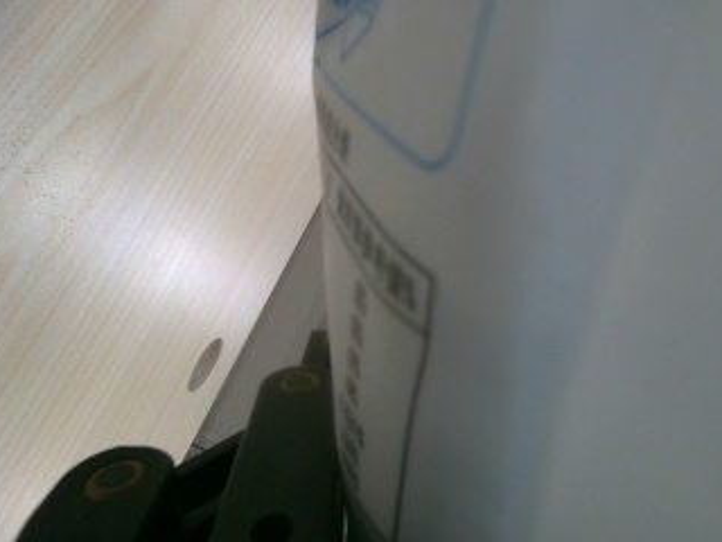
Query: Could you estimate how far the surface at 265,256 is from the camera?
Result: About 434 mm from the camera.
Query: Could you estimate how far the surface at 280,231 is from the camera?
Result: About 448 mm from the camera.
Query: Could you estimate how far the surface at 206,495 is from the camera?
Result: About 78 mm from the camera.
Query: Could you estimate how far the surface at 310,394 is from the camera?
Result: About 86 mm from the camera.
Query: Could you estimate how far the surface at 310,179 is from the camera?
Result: About 465 mm from the camera.
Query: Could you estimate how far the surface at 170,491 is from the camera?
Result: About 71 mm from the camera.
